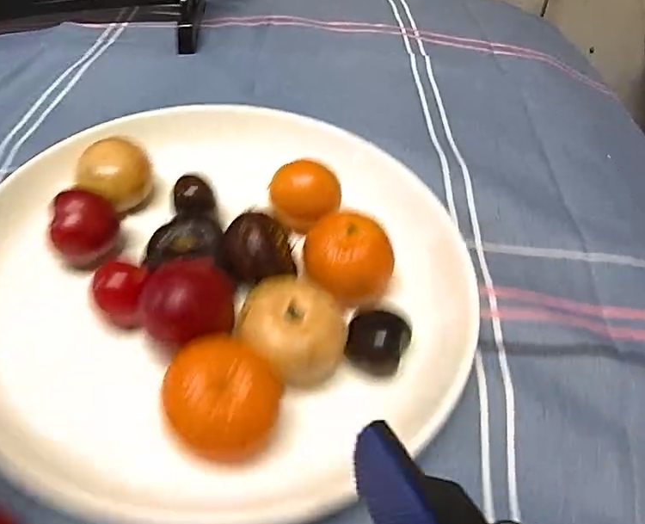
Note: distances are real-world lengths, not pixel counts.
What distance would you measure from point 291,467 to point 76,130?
0.290 m

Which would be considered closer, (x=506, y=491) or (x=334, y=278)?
(x=506, y=491)

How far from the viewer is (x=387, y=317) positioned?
227mm

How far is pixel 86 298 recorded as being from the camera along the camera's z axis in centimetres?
24.2

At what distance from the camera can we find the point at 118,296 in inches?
8.50

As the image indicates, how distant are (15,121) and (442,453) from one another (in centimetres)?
37.1

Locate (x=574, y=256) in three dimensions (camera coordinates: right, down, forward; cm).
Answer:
(15.7, -0.5, 30.0)

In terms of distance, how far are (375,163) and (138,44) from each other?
31.5cm

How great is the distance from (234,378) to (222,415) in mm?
14

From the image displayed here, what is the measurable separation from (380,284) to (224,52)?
0.313 metres

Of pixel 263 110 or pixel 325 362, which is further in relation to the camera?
pixel 263 110

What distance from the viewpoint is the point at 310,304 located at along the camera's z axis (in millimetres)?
219

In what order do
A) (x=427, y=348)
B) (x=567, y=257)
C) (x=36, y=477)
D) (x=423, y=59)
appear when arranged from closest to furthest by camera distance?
1. (x=36, y=477)
2. (x=427, y=348)
3. (x=567, y=257)
4. (x=423, y=59)

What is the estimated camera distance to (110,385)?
213 millimetres

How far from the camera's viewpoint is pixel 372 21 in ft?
1.659

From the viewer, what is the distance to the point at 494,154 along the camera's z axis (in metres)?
0.363

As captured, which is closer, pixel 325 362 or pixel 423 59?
pixel 325 362

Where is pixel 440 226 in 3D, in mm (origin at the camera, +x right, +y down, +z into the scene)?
(62, -18, 270)

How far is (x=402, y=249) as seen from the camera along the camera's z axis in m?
0.277

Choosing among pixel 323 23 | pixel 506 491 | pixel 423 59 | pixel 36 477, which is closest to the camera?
pixel 36 477

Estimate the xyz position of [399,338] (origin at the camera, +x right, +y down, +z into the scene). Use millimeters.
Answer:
(34, 32, 224)

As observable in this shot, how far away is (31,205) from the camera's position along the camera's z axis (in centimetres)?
26.3

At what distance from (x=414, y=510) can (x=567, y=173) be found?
0.336 metres
